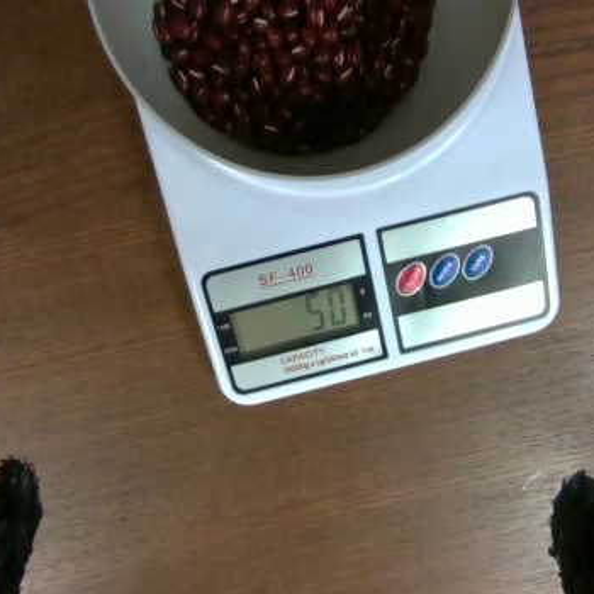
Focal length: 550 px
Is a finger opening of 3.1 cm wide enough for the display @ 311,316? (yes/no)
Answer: Yes.
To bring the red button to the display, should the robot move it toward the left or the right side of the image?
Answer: Left.
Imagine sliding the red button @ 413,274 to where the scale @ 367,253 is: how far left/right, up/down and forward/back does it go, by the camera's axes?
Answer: 2.0 cm left, then 0.8 cm up, then 0.4 cm back.
